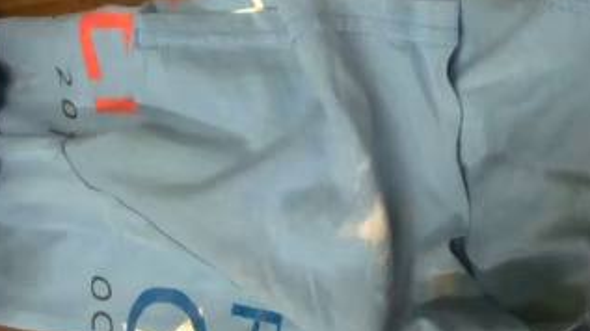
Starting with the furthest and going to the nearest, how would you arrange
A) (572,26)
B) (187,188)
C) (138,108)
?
(138,108) → (187,188) → (572,26)

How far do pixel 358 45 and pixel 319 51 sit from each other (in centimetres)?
1.5

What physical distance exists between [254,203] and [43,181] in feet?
0.424

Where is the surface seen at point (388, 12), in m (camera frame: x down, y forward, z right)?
(-0.057, 0.225, 0.035)

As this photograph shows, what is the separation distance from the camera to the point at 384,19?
226 millimetres

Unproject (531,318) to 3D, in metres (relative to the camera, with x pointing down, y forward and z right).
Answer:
(0.056, 0.213, 0.086)

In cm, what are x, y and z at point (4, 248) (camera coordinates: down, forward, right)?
(4.9, 36.0, -16.9)

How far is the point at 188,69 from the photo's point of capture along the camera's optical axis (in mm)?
273

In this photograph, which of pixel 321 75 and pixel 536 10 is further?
pixel 321 75

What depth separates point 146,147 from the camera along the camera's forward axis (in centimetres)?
27.6

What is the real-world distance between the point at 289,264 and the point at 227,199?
1.52 inches

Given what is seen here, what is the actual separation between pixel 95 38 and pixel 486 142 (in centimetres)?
18.5

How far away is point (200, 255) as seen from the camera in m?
0.269

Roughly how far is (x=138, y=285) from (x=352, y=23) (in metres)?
0.180

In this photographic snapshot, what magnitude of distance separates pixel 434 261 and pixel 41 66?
0.224 meters

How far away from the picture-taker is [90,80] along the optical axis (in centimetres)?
30.1

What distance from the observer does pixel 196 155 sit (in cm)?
26.8

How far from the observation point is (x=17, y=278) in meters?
0.360

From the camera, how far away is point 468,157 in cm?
22.0

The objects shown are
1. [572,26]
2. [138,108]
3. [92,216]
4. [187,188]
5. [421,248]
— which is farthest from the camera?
[92,216]

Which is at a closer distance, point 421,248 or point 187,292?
point 421,248

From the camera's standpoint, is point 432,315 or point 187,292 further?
point 187,292

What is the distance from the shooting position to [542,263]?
0.213 meters
